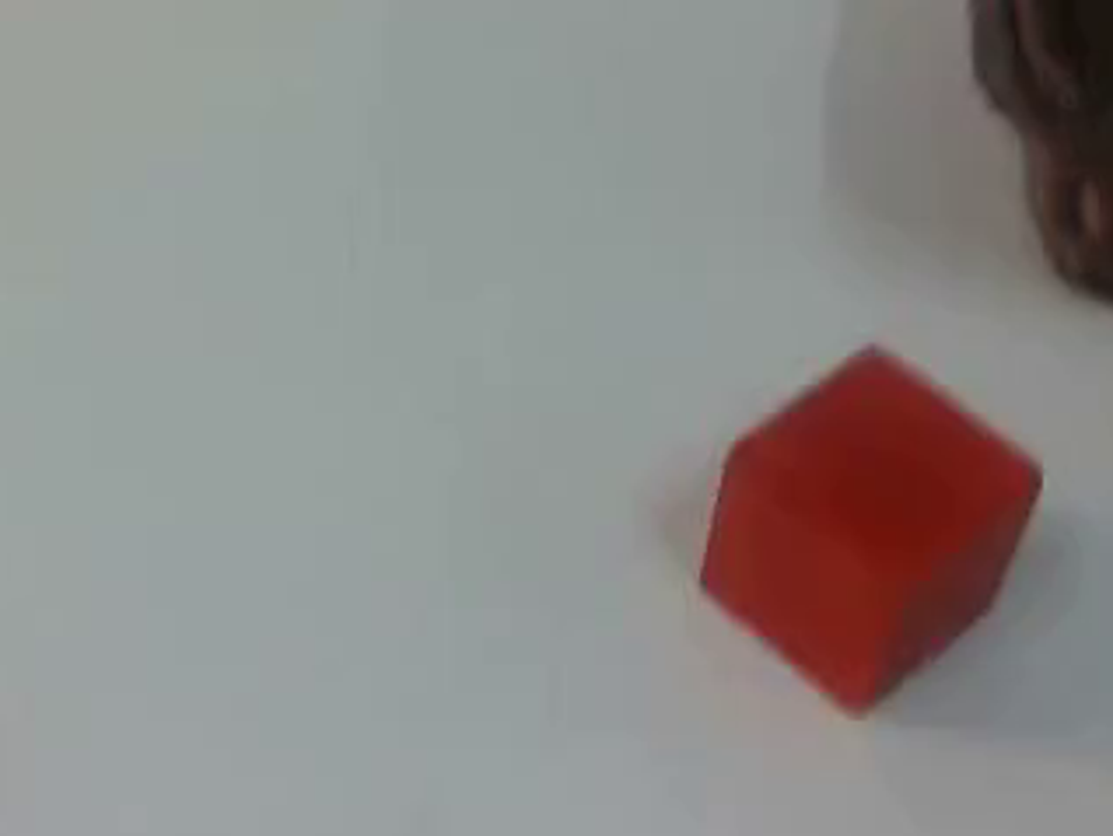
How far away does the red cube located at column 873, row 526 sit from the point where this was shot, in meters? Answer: 0.452
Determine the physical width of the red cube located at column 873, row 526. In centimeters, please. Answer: 6.8
